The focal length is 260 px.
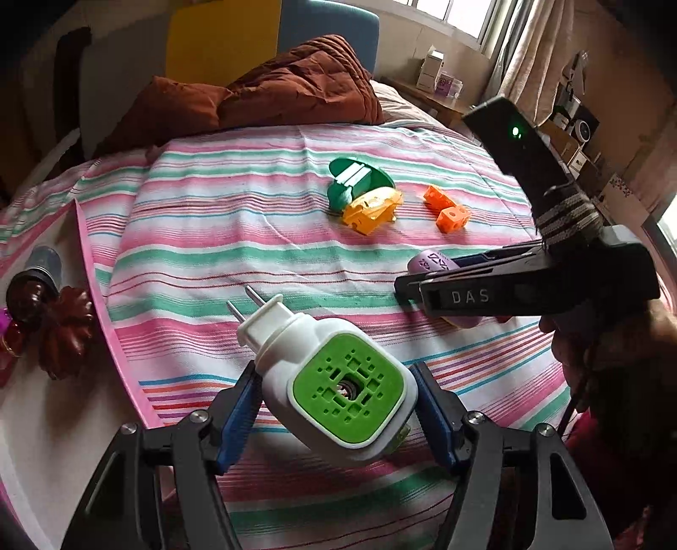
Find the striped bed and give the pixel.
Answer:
(254, 237)

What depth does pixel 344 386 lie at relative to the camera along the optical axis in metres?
0.092

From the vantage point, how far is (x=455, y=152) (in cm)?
42.8

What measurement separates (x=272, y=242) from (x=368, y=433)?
16.3 cm

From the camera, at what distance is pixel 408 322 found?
7.21 inches

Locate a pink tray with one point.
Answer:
(97, 300)

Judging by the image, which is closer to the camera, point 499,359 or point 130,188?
point 499,359

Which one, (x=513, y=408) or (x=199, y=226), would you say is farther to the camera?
(x=199, y=226)

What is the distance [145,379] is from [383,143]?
423mm

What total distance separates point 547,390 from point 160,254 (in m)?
0.347

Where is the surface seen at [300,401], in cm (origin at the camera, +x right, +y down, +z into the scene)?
(-1.2, 3.6, 8.4)

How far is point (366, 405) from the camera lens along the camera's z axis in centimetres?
8.7

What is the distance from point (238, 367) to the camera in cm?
13.9

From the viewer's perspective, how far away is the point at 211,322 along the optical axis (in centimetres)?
15.1

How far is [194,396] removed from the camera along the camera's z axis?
11.9cm

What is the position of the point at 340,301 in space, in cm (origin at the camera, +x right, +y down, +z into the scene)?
(0.3, 0.4, 18.2)

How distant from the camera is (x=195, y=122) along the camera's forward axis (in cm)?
27.0

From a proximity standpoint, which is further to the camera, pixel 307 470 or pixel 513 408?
pixel 513 408

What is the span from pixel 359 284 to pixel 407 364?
0.070 m
